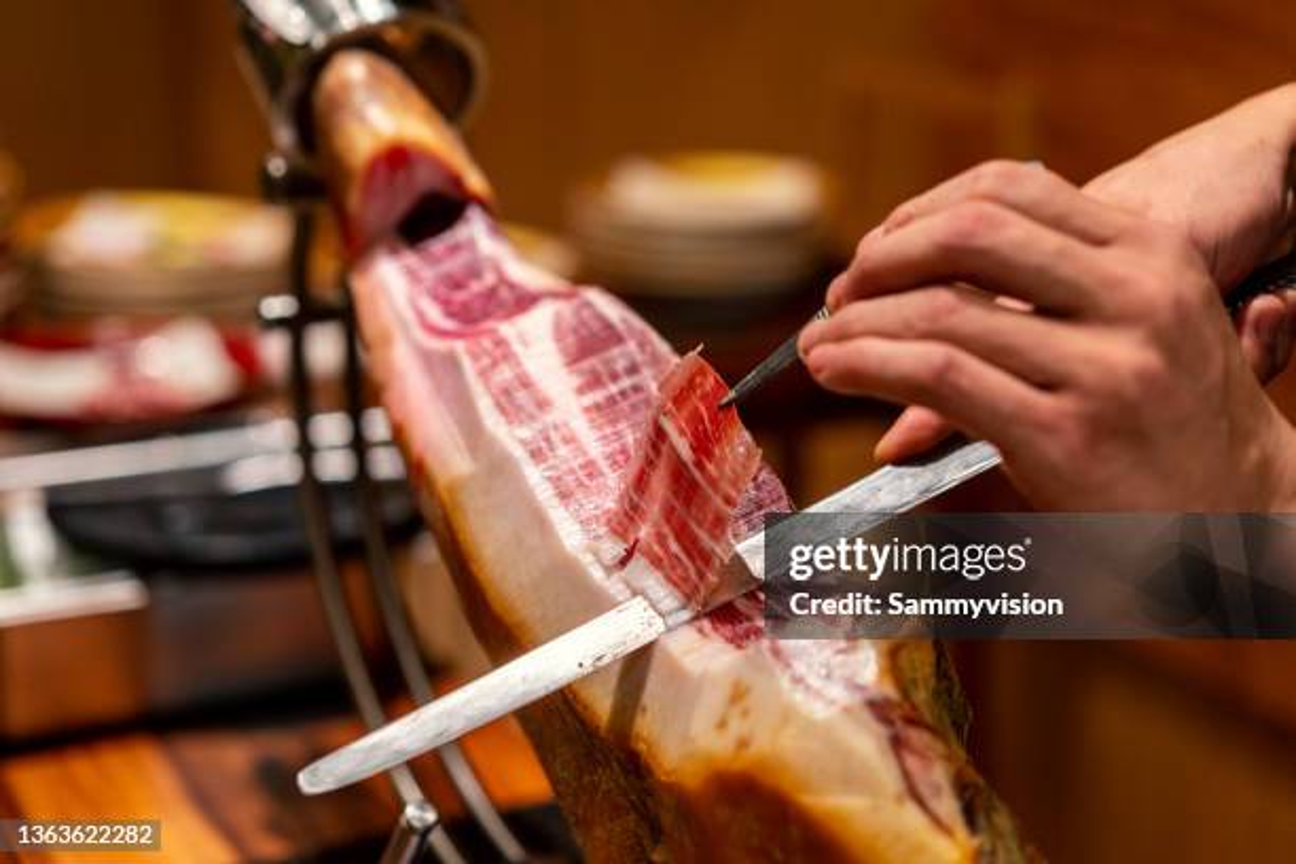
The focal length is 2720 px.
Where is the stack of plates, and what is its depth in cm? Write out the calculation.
Position in the image: (155, 253)
Opposite edges: (22, 250), (286, 255)
Apparent span = √((286 − 22)² + (255 − 250)²) = 264 px
True span ≈ 20.5 cm
Distance = focal length × true span / apparent span = 2720 × 20.5 / 264 = 211.2 cm
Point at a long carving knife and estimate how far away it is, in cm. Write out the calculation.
Position in the image: (627, 625)
Opposite edges: (303, 790), (990, 447)
Apparent span = √((990 − 303)² + (790 − 447)²) = 768 px
True span ≈ 24.1 cm
Distance = focal length × true span / apparent span = 2720 × 24.1 / 768 = 85.4 cm
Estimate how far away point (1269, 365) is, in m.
0.859
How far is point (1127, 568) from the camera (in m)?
0.816
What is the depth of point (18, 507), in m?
1.626
